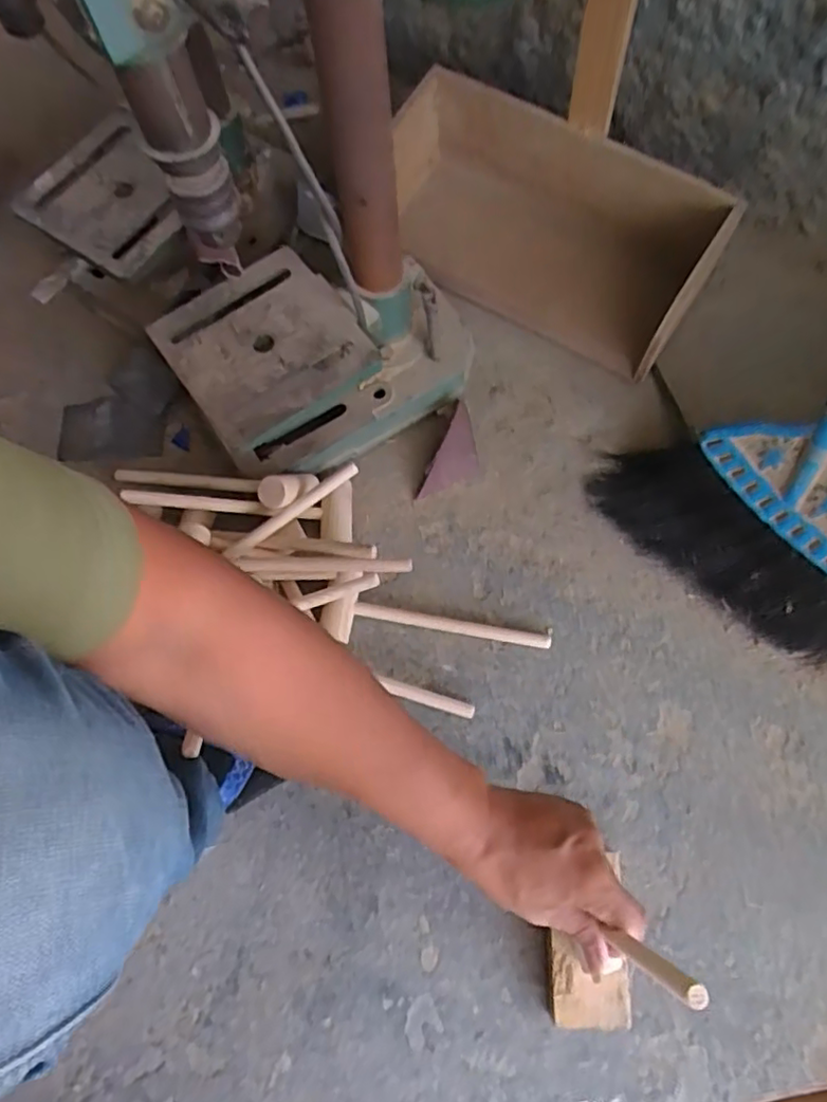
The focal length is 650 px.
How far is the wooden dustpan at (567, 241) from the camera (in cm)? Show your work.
Edge pixels: (393, 131), (703, 287)
Physical size ≈ 36.0 cm
Apparent size = √((703 − 393)² + (287 − 131)²) = 347 px
Distance = focal length × physical size / apparent size = 650 × 36.0 / 347 = 67.4 cm
